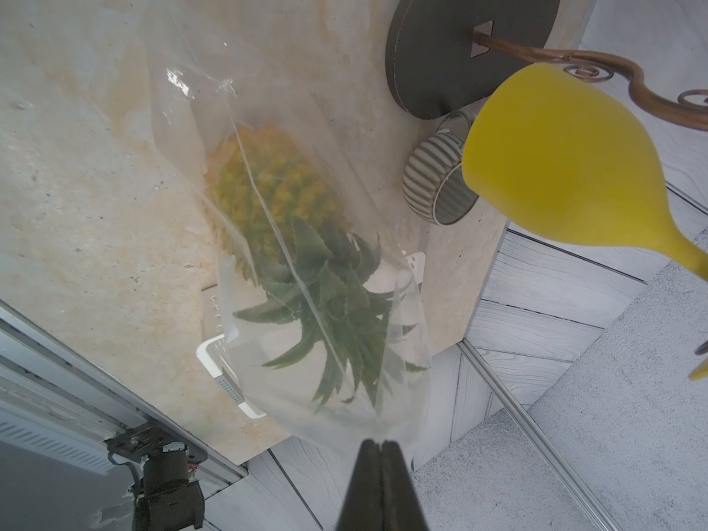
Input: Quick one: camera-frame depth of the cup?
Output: The camera is 35.2 cm from the cup.
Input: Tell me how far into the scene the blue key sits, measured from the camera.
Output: I can't find the blue key in this picture.
